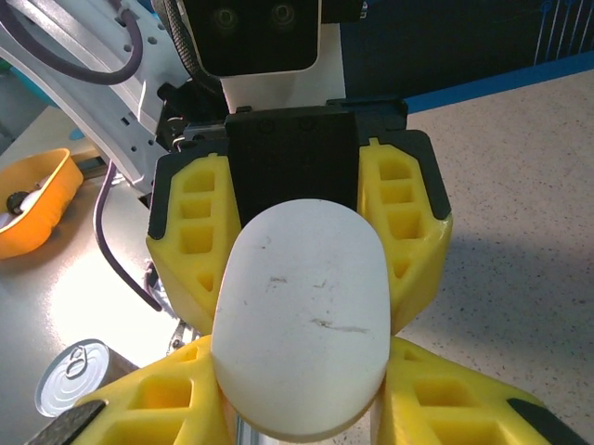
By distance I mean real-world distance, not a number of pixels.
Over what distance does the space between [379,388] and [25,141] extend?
1.126 metres

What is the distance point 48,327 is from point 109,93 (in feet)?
1.123

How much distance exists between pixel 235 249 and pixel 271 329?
2.5cm

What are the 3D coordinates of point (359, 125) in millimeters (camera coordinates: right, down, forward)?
(23, -38, 136)

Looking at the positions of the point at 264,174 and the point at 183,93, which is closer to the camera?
the point at 264,174

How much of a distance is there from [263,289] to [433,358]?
0.040 m

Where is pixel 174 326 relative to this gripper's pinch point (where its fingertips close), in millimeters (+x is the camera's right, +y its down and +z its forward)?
(-150, 86, 342)

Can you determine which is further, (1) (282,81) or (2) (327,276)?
(1) (282,81)

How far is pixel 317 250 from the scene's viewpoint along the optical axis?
0.089 m

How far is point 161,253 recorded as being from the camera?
0.109 m

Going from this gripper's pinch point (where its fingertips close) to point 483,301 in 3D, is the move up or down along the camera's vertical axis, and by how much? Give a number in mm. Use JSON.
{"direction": "down", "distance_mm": 41}

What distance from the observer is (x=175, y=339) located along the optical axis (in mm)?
416

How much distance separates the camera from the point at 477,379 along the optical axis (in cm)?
6.8

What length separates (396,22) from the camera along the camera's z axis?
1.939 feet

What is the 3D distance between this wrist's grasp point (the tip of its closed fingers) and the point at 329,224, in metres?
0.036

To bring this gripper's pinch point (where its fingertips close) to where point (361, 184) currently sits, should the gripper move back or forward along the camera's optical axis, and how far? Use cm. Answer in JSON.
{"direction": "forward", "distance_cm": 3.2}

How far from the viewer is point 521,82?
0.620 meters

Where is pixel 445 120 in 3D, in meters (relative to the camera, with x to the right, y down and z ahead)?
(0.238, -0.171, 0.586)

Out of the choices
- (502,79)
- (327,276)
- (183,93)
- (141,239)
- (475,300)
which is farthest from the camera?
(502,79)

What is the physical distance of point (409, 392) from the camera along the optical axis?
0.217 feet

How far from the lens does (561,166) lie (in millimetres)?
457

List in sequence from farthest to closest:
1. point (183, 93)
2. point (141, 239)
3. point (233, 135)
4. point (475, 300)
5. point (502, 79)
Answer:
1. point (502, 79)
2. point (141, 239)
3. point (475, 300)
4. point (183, 93)
5. point (233, 135)

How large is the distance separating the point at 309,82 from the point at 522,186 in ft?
1.335

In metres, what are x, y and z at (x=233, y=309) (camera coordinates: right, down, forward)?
(-0.014, 0.018, 0.081)

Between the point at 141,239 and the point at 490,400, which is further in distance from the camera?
the point at 141,239

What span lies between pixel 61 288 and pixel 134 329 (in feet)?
0.585

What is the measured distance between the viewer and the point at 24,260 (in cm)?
61.5
